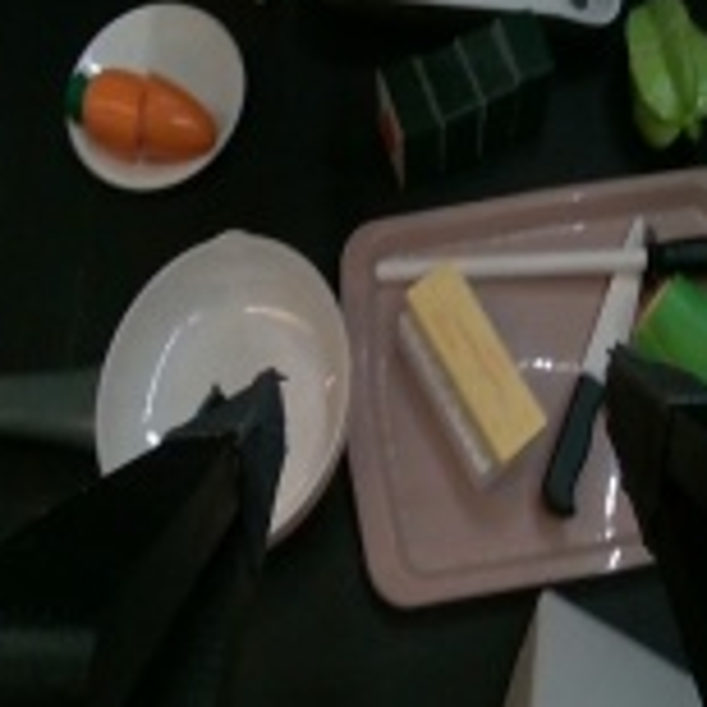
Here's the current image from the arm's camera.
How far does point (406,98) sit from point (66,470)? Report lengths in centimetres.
about 21.8 centimetres
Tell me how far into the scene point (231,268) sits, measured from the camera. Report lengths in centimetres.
about 36.2 centimetres
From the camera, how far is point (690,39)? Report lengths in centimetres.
about 38.5 centimetres
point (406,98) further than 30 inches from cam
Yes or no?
no
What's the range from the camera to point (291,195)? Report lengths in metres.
about 0.404 metres
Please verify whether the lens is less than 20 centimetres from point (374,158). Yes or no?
no
